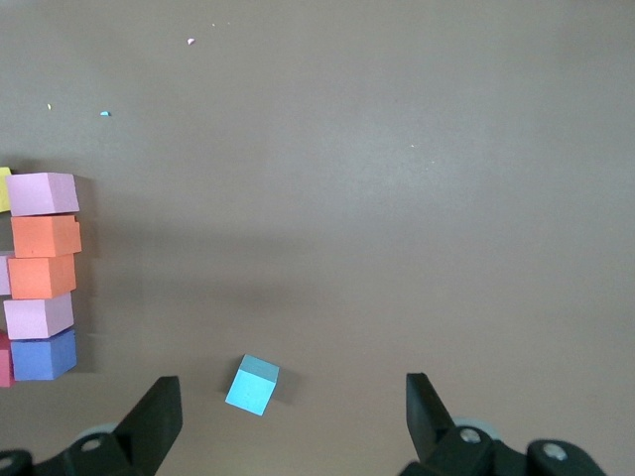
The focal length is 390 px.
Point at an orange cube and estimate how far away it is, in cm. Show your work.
Pixel: (41, 237)
Opposite edges: (45, 216), (46, 256)
Apparent size = sqrt((46 - 45)**2 + (256 - 216)**2) = 40 px
Real size ~ 5.8 cm
Distance from the camera = focal length * real size / apparent size = 390 * 5.8 / 40 = 56.5 cm
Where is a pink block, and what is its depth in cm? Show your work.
Pixel: (32, 317)
Opposite edges: (37, 299), (41, 338)
Apparent size = sqrt((41 - 37)**2 + (338 - 299)**2) = 39 px
Real size ~ 6.0 cm
Distance from the camera = focal length * real size / apparent size = 390 * 6.0 / 39 = 60.0 cm
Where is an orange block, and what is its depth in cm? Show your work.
Pixel: (38, 278)
Opposite edges: (41, 258), (43, 297)
Apparent size = sqrt((43 - 41)**2 + (297 - 258)**2) = 39 px
Real size ~ 5.9 cm
Distance from the camera = focal length * real size / apparent size = 390 * 5.9 / 39 = 59.0 cm
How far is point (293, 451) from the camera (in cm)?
65.7
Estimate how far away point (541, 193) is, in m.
0.608
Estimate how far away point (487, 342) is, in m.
0.636
